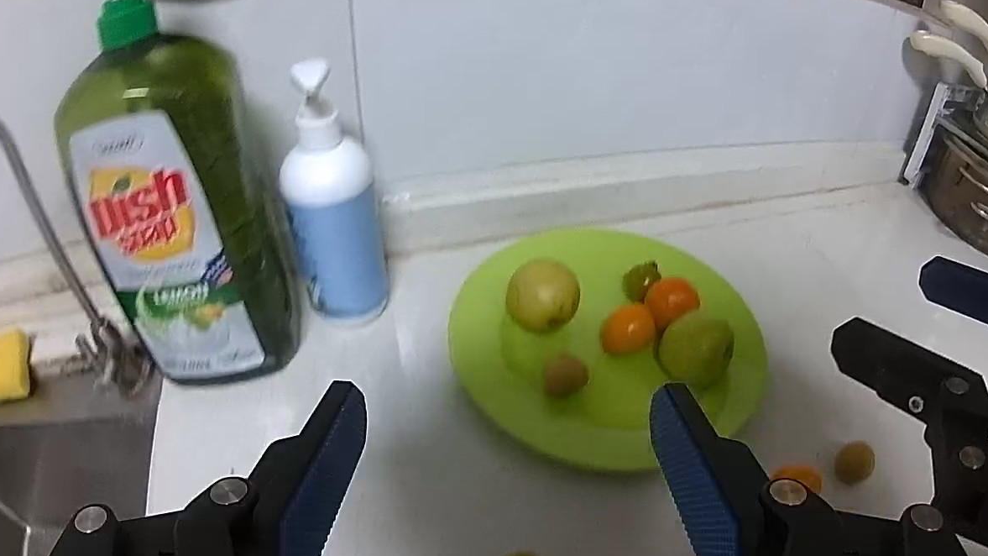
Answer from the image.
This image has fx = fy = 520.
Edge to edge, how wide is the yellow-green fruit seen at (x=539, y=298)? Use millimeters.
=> The width across the yellow-green fruit seen at (x=539, y=298) works out to 48 mm.
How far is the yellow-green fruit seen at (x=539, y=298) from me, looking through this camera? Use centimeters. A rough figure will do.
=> In camera coordinates, the yellow-green fruit seen at (x=539, y=298) has a depth of 33 cm.
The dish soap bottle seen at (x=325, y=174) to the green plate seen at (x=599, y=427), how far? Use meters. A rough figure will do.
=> The Euclidean distance from the dish soap bottle seen at (x=325, y=174) to the green plate seen at (x=599, y=427) measures 0.22 m.
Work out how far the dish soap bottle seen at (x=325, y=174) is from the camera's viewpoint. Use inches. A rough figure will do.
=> In camera coordinates, the dish soap bottle seen at (x=325, y=174) has a depth of 11 in.
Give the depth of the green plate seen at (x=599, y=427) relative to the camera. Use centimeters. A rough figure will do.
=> The green plate seen at (x=599, y=427) sits 29 cm from the camera.
